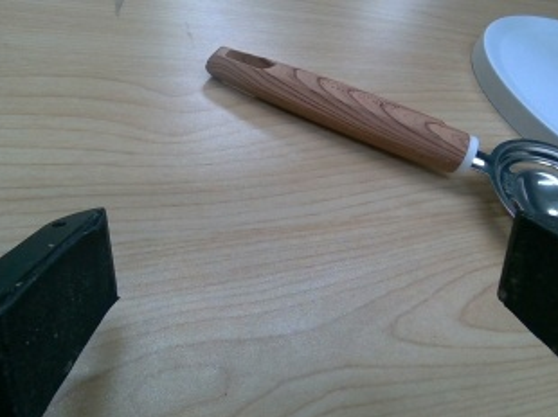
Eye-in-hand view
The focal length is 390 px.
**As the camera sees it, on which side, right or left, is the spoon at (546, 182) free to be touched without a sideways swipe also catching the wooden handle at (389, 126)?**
right

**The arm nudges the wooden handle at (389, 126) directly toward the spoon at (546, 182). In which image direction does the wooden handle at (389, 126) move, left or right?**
right

